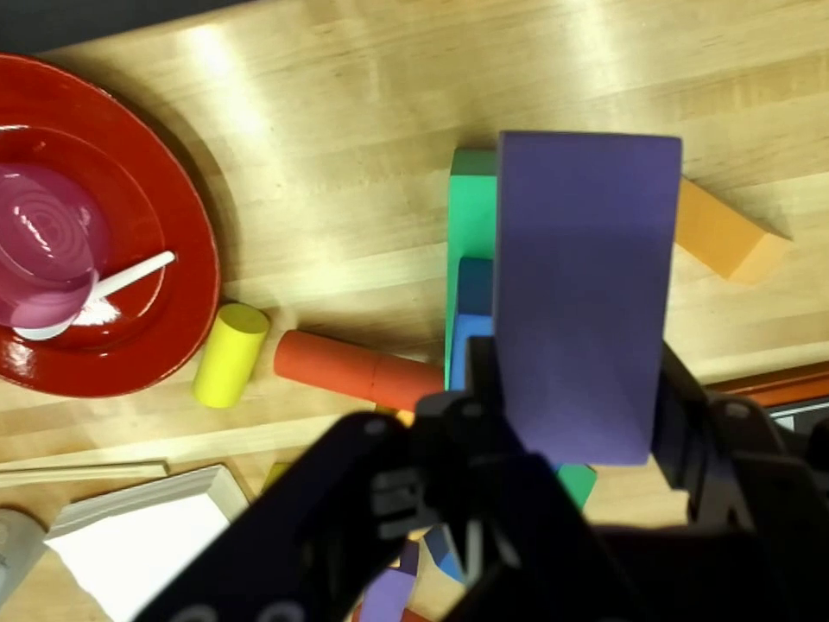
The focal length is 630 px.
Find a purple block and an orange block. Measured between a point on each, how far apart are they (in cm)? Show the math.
Purple block: pixel (589, 184), depth ~ 13.2 cm
Orange block: pixel (739, 249), depth ~ 40.0 cm
Offset across the image ~ 15.3 cm
Depth offset = 40.0 - 13.2 = 26.8 cm
Total distance = sqrt(offset across the image**2 + depth offset**2) = sqrt(15.3**2 + 26.8**2) = 30.9 cm
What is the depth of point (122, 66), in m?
0.41
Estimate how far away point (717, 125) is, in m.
0.41
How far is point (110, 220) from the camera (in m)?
0.46
